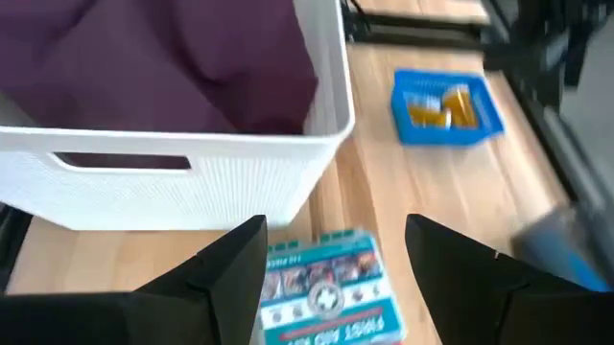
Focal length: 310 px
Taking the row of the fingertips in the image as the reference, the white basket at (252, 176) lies above it.
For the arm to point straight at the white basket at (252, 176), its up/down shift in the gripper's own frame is 31 mm down.
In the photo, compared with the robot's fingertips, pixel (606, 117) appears higher.
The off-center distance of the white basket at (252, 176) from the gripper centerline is 58 mm to the left.
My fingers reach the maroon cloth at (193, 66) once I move 119 mm to the left, 48 mm up and 199 mm forward.
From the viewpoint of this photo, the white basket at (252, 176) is 243 mm away.
